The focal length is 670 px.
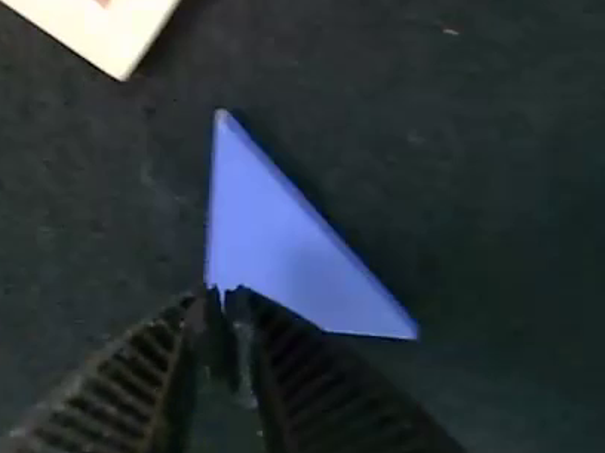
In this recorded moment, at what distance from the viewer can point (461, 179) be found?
0.141 m

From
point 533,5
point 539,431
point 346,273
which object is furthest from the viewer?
point 539,431

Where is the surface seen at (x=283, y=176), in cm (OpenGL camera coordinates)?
(-0.4, 1.0, -14.0)

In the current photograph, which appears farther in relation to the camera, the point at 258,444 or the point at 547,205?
the point at 258,444

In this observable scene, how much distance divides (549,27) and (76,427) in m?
0.106

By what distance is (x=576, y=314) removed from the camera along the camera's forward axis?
0.516 feet

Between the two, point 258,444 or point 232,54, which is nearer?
point 232,54

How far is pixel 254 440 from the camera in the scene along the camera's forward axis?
17.4 cm

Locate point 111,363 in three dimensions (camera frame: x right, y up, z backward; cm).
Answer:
(-3.0, -2.1, -10.4)

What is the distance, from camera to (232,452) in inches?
6.95

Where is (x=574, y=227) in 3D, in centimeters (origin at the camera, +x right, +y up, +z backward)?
(5.8, 0.0, -14.7)

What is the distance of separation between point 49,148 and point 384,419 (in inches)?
3.44

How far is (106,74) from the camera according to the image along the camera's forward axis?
5.11 inches

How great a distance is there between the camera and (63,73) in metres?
0.129

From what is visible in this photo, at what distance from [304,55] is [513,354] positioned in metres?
0.087

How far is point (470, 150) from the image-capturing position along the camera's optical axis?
138 millimetres

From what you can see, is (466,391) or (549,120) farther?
(466,391)

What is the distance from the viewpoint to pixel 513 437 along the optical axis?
0.574ft

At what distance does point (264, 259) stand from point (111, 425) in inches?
2.34

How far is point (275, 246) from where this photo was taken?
0.473 feet

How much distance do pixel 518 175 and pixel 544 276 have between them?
2.6 cm

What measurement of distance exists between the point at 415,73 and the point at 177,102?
0.154 feet

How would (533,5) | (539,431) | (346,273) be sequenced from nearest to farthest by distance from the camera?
1. (533,5)
2. (346,273)
3. (539,431)
